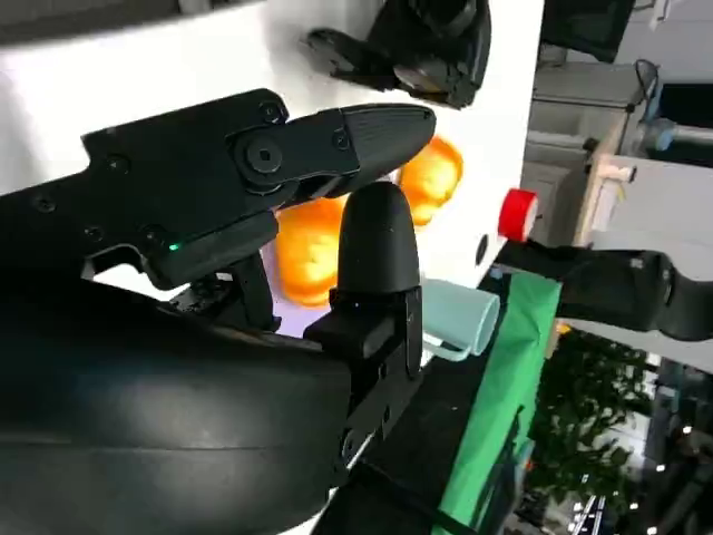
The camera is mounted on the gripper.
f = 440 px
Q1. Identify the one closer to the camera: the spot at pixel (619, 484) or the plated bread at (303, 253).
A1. plated bread at (303, 253)

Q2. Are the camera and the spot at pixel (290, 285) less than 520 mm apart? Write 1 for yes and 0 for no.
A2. 1

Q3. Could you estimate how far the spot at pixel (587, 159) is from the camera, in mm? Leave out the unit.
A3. 1941

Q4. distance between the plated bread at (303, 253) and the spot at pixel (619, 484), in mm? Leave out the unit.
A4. 4664

